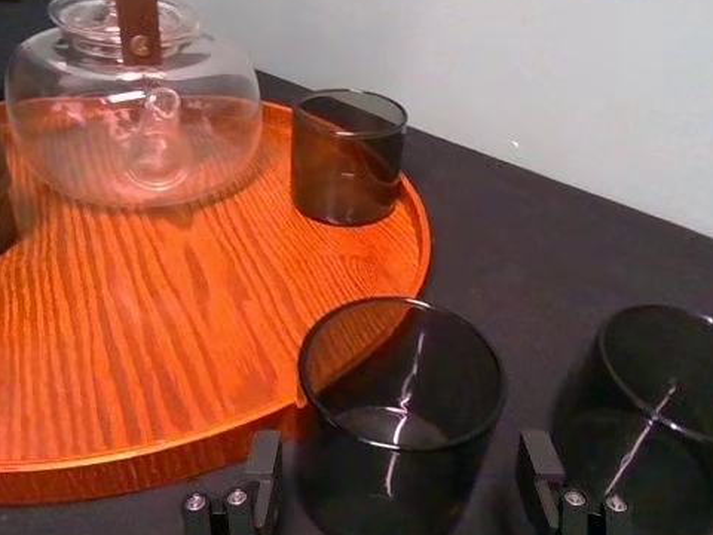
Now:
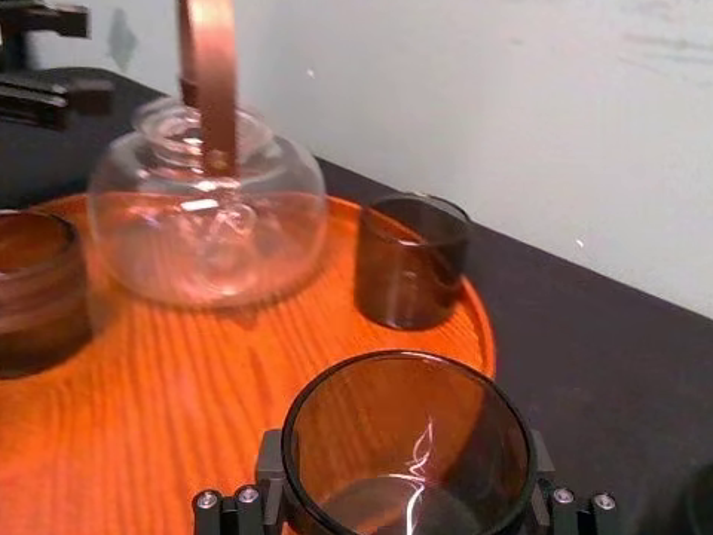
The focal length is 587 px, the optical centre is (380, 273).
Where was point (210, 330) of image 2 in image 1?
[143, 229]
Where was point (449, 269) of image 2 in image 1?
[387, 167]
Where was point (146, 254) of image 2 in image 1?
[70, 151]
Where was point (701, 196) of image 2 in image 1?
[630, 90]
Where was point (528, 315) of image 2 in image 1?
[464, 211]
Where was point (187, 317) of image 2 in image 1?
[120, 217]
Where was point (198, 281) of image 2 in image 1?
[129, 180]
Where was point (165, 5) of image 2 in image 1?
out of view
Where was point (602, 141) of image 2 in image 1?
[536, 38]
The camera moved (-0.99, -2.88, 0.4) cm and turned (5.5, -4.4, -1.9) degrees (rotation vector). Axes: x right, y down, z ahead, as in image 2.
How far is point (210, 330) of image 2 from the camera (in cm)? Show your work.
In image 1: (143, 229)
Lens distortion: small
Corrected for the turn = (143, 229) rotated by (-5.5, 4.4, 1.9) degrees = (195, 279)
Shift in y = 279 - 330 = -51 px
Pixels from centre = 279 - 273 = 6 px
Depth = (focal length · move down - pixels from centre · move ahead) / shift = (587 · (-2.88) - 6 · 0.4) / (-51) = (-1690.56 - 2.4) / (-51) = -1692.96 / (-51) = 33.2 cm
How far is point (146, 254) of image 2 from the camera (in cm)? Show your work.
In image 1: (70, 151)
Lens distortion: small
Corrected for the turn = (70, 151) rotated by (-5.5, 4.4, 1.9) degrees = (133, 203)
Shift in y = 203 - 254 = -51 px
Pixels from centre = 203 - 273 = -70 px
Depth = (focal length · move down - pixels from centre · move ahead) / shift = (587 · (-2.88) - (-70) · 0.4) / (-51) = (-1690.56 - (-28)) / (-51) = -1662.56 / (-51) = 32.6 cm
